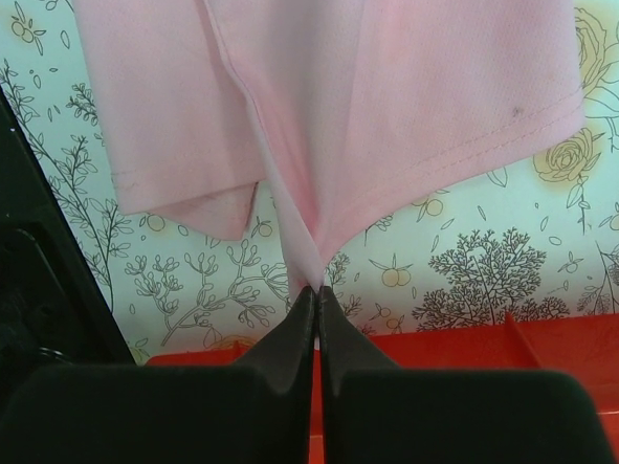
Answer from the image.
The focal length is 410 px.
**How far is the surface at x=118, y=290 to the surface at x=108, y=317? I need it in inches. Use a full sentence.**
From the surface at x=118, y=290 to the surface at x=108, y=317 it is 0.9 inches.

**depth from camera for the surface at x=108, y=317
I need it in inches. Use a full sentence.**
Relative to the camera, the surface at x=108, y=317 sits at a depth of 9.3 inches.

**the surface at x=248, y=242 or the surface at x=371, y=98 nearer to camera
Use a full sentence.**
In the comparison between the surface at x=248, y=242 and the surface at x=371, y=98, the closer to the camera is the surface at x=371, y=98.

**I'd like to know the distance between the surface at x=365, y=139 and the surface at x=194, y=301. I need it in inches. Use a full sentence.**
The segment joining the surface at x=365, y=139 and the surface at x=194, y=301 has a length of 5.0 inches.

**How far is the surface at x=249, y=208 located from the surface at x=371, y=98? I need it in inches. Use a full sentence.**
A string stretched from the surface at x=249, y=208 to the surface at x=371, y=98 would measure 3.0 inches.

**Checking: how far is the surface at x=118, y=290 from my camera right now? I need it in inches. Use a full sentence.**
The depth of the surface at x=118, y=290 is 9.0 inches.

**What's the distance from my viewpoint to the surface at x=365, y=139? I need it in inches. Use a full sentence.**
The depth at the surface at x=365, y=139 is 6.9 inches.

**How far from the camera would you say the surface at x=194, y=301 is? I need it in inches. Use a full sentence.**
Looking through the camera, the surface at x=194, y=301 is about 9.0 inches away.

